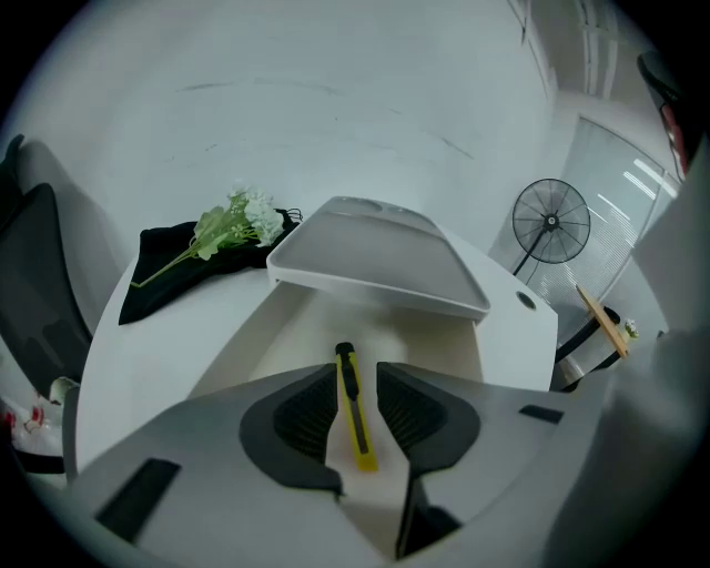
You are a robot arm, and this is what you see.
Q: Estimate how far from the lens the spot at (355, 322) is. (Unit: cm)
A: 18.8
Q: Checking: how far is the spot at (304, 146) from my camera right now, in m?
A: 0.313
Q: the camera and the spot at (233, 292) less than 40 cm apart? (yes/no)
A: yes
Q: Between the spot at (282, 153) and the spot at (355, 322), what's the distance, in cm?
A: 38.9
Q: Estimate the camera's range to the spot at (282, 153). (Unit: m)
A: 0.299
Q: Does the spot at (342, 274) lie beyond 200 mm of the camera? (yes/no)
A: no
